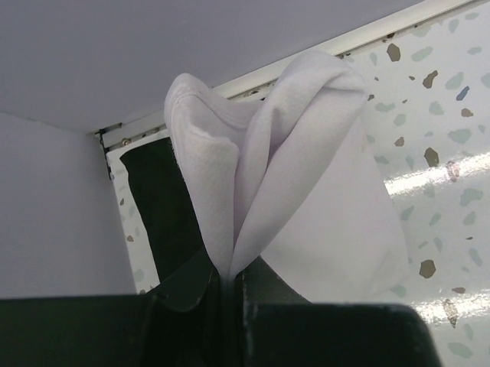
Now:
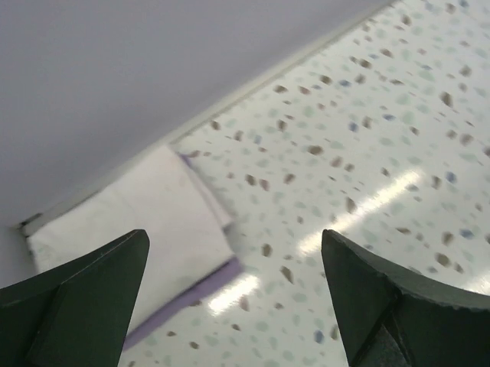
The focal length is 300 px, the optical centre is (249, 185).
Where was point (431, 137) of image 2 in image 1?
out of view
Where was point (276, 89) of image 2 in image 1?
out of view
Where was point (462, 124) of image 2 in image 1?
out of view
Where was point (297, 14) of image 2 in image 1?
out of view
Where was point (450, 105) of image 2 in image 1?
out of view
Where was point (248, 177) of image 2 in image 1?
[427, 152]
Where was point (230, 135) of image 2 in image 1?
[415, 76]
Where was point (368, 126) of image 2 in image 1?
out of view
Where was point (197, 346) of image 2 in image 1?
hidden
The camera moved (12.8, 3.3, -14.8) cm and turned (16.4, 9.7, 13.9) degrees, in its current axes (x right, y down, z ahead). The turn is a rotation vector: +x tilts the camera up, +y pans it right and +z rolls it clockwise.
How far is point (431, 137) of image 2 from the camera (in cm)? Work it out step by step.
Match in image 1: out of view, so can't triangulate
Depth ≈ 44.8 cm
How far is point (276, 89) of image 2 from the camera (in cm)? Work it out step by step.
Match in image 1: out of view, so can't triangulate
Depth ≈ 51.4 cm
